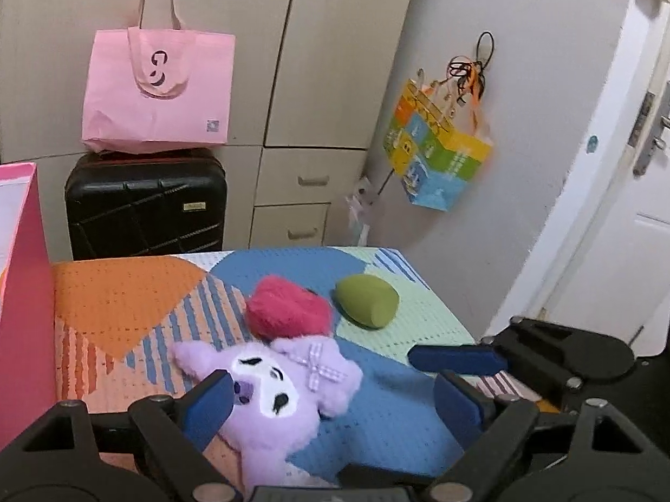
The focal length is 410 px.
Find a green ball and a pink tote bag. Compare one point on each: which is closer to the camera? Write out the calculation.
Green ball: pixel (365, 298), depth ≈ 32.0 cm
Pink tote bag: pixel (157, 91), depth ≈ 71.4 cm
Depths: 32.0 < 71.4
Closer: green ball
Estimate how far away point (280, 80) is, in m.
0.943
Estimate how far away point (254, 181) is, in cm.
110.7
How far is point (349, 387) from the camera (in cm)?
25.1
